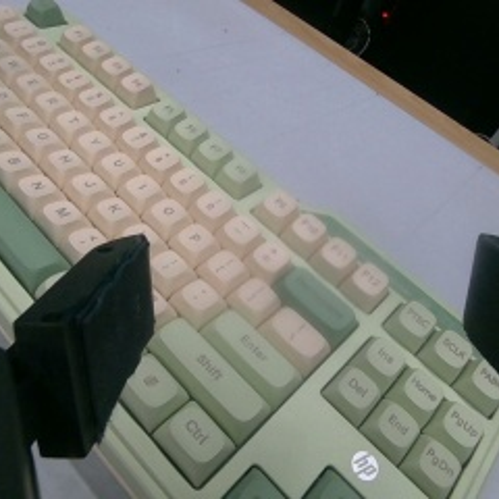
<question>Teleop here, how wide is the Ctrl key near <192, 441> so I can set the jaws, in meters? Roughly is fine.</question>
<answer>0.02 meters</answer>
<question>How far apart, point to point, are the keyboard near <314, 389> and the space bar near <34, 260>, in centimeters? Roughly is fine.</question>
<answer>12 centimeters</answer>
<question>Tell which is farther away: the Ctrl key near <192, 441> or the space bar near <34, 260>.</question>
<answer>The space bar</answer>
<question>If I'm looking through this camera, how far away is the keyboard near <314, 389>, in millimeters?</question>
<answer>174 millimeters</answer>
